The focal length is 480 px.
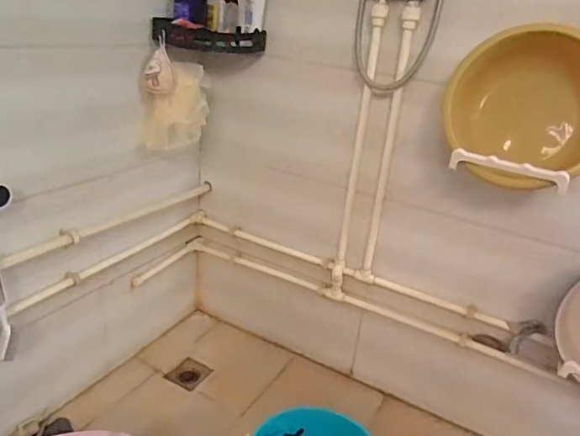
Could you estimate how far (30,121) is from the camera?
38.82 inches

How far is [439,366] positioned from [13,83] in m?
1.211

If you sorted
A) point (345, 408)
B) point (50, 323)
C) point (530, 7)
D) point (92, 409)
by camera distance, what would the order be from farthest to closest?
point (345, 408) → point (92, 409) → point (50, 323) → point (530, 7)

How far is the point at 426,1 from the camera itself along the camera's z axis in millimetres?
1012

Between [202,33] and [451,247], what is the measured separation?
2.631 ft

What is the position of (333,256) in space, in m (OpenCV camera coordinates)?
(0.121, 0.107, 1.336)

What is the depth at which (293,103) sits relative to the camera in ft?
4.171

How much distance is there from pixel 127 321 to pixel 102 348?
3.90 inches

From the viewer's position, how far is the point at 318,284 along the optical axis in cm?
140.0

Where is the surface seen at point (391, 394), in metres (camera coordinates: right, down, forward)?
(0.291, 0.507, 1.377)

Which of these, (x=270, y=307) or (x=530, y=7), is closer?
(x=530, y=7)

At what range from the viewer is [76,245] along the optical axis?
1.139m

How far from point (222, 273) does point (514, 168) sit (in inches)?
38.21

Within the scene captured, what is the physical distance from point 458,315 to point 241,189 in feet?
2.297

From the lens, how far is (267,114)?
132.4 cm

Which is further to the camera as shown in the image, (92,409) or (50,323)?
(92,409)

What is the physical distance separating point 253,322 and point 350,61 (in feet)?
2.932

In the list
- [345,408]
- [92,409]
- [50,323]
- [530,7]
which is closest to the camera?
[530,7]

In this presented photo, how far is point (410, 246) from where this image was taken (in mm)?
1233

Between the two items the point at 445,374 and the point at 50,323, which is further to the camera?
the point at 445,374

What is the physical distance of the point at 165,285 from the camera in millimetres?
1502

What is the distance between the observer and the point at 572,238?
1.003m

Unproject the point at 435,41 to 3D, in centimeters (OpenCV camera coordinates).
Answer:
(31.5, -38.3, 104.1)
